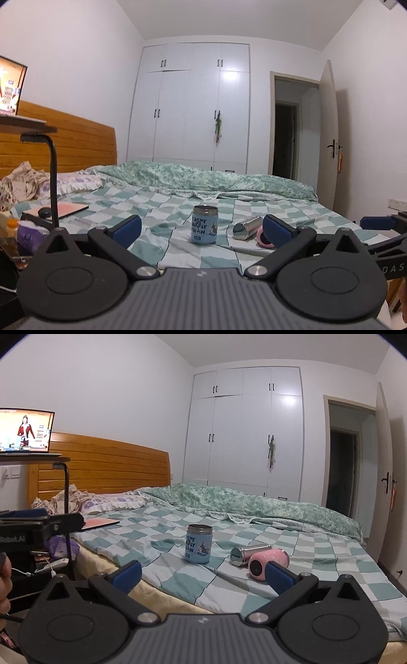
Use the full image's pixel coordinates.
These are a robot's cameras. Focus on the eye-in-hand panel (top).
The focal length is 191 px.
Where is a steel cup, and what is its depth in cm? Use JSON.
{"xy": [245, 227], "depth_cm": 60.1}
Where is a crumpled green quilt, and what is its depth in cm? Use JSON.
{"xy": [203, 177], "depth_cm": 146.1}
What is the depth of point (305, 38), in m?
2.107
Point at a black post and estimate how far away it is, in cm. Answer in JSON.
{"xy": [53, 177], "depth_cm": 33.1}
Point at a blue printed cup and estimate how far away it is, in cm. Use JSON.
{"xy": [204, 225], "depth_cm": 54.7}
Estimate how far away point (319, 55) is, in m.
2.287
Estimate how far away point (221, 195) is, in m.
1.265
